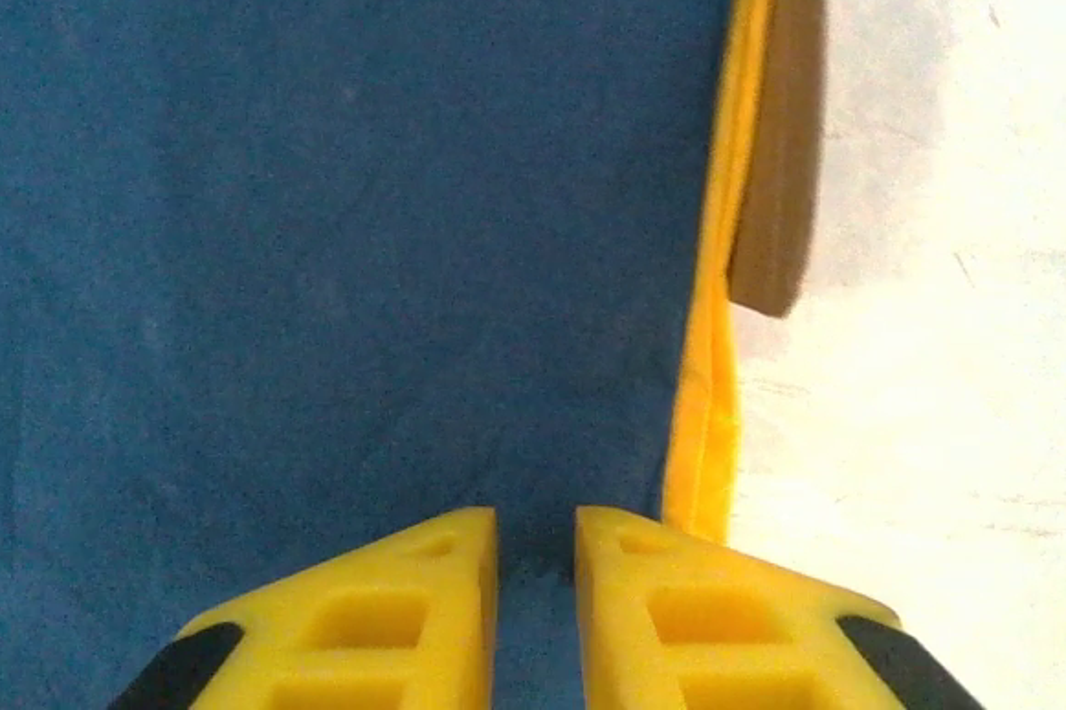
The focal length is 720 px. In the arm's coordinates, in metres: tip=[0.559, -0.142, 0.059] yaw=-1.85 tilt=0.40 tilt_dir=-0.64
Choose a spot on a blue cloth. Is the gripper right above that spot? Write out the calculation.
Blue cloth: at (333, 114)
Spot straight below the gripper: (520, 501)
Offset right in the picture ≈ -0.026 m
Offset up in the picture ≈ 0.057 m
Picture right, in the arm's axes = (cos(yaw), sin(yaw)) = (cos(-1.85), sin(-1.85)) = (-0.276, -0.961)
Picture up, in the arm's axes = (-sin(yaw), cos(yaw)) = (0.961, -0.276)
Move = offset right × picture right + offset up × picture up = -0.026 × (-0.276, -0.961) + 0.057 × (0.961, -0.276) = (0.062, 0.009) m
Goal = tip + move = (0.559, -0.142) + (0.062, 0.009) = (0.621, -0.133) m
Distance to move = √(0.062² + 0.009²) = 0.063 m
Lined up (within 0.02 m)? 0.063 ≥ 0.02, so no
